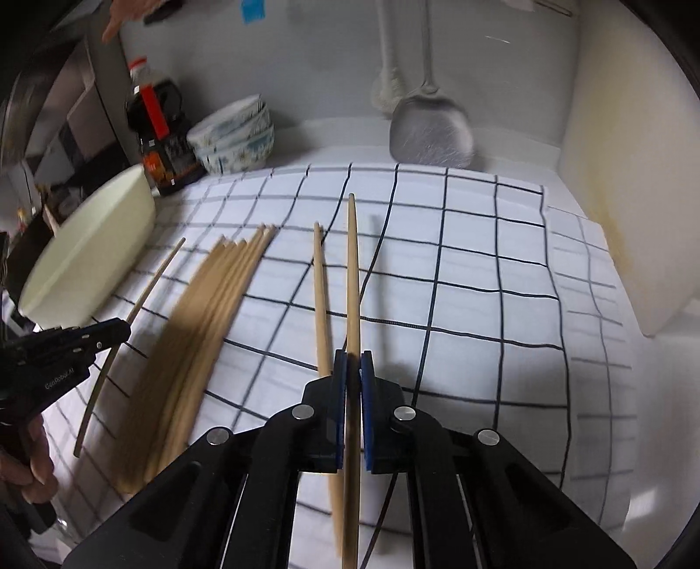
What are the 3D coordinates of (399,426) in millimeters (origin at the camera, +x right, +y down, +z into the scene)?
(15, 39, 75)

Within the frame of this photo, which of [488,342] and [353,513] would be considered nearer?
[353,513]

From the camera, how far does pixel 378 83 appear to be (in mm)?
257

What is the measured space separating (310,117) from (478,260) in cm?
31.3

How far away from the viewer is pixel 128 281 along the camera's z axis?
0.756ft

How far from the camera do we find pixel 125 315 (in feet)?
0.654

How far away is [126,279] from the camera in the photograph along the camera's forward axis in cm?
23.5

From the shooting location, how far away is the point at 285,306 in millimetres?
181

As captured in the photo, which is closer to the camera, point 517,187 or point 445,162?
point 517,187

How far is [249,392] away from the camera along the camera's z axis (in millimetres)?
147

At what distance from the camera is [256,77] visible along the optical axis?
27.5 cm

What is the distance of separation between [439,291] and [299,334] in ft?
0.312

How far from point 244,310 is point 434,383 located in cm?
13.6

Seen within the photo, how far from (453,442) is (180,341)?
0.624ft

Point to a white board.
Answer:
[630, 184]

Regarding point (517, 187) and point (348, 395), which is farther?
point (517, 187)

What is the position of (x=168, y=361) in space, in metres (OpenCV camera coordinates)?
(-0.135, 0.046, 0.162)

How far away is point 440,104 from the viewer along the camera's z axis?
0.696 feet
